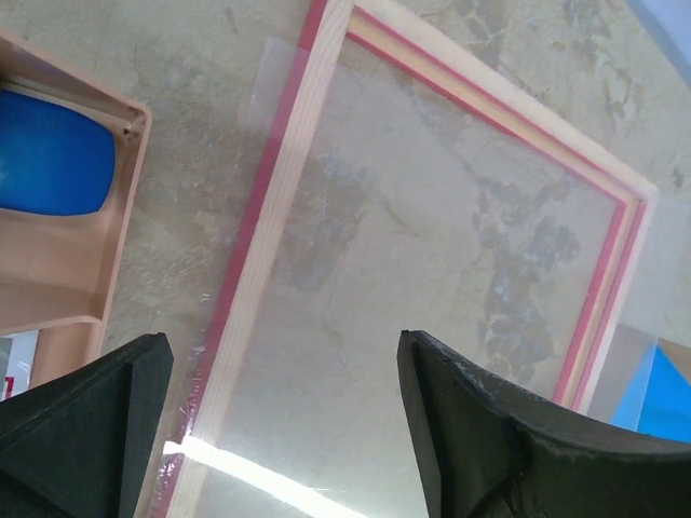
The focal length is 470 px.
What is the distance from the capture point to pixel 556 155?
35.6 centimetres

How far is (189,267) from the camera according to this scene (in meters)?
0.226

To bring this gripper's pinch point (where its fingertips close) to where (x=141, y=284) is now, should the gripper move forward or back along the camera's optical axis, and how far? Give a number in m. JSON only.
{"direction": "forward", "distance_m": 0.068}

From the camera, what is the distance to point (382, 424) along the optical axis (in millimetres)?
310

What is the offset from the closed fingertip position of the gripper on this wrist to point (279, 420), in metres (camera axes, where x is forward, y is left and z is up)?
(0.121, 0.020, -0.068)

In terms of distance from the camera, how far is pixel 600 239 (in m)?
0.402

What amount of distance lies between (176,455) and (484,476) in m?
0.200

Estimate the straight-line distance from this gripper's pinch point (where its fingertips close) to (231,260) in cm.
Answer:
10.1

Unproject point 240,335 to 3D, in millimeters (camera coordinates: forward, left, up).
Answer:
(246, 57, -41)

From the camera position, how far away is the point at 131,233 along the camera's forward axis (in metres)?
0.209

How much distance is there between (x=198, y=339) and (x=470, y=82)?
0.226m

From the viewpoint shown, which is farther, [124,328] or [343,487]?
[343,487]

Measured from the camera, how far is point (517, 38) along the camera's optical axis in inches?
12.45

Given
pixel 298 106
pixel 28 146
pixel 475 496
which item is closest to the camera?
pixel 475 496

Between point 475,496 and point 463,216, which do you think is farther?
point 463,216

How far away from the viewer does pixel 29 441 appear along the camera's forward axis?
0.070m

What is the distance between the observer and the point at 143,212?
0.210 m

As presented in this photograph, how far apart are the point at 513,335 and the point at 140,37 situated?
0.316 meters

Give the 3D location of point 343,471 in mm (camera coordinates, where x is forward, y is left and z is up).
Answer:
(300, 2, -138)

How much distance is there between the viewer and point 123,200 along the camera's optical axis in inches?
7.02

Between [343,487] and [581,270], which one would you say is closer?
[343,487]

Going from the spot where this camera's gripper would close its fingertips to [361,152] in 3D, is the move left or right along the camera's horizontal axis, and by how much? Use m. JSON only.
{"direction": "right", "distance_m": 0.028}

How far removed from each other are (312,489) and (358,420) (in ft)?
0.169

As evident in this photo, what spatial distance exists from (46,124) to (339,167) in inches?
5.71

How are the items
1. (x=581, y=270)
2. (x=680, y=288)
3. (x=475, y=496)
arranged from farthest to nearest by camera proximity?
(x=680, y=288) → (x=581, y=270) → (x=475, y=496)

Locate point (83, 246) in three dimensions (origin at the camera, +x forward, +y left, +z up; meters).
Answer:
(0.196, 0.116, 0.006)

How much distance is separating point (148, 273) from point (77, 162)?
6.3cm
